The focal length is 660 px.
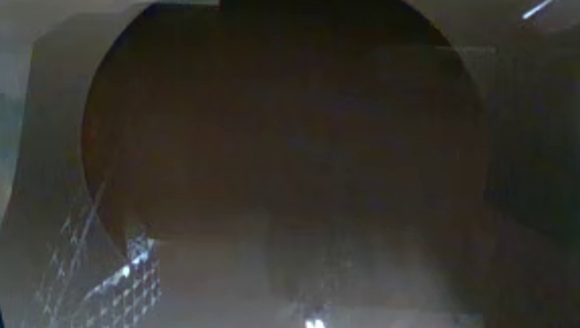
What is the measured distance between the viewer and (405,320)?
8.6cm

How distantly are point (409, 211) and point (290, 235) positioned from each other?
15mm

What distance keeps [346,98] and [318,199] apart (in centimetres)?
1.4

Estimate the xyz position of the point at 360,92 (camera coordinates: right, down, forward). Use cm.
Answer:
(0.8, -0.8, 7.5)

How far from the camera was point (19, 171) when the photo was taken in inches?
3.11

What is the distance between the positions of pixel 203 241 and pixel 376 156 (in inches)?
0.96

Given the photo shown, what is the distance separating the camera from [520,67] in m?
0.072

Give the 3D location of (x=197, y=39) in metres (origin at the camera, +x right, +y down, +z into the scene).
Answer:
(-0.010, -0.014, 0.072)

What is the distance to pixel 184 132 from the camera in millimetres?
77

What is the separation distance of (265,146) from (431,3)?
2.5 centimetres

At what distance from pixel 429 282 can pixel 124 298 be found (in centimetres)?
4.0

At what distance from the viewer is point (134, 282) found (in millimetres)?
86

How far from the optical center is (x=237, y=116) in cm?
7.6

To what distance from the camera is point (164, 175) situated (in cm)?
8.0

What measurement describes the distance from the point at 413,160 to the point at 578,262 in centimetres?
2.5

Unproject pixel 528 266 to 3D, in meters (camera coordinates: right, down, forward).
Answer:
(0.030, 0.013, 0.082)

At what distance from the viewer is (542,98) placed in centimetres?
7.4

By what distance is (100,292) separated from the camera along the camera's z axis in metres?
0.087
